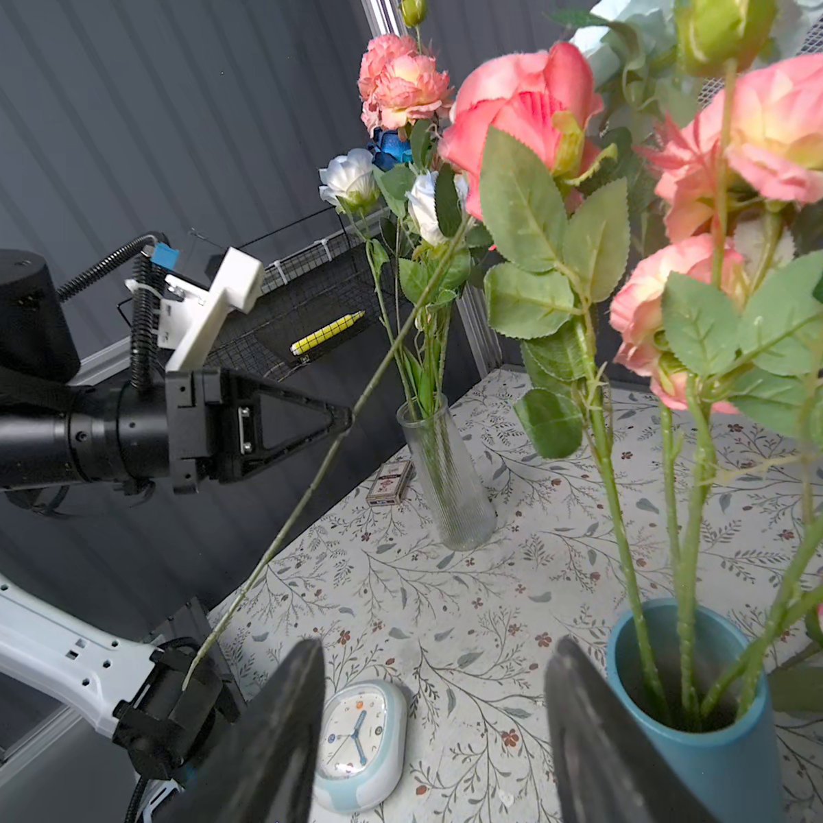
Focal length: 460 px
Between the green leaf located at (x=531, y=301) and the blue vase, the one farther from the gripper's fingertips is the blue vase.
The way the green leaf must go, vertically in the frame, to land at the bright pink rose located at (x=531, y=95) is up.
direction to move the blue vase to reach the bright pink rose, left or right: left
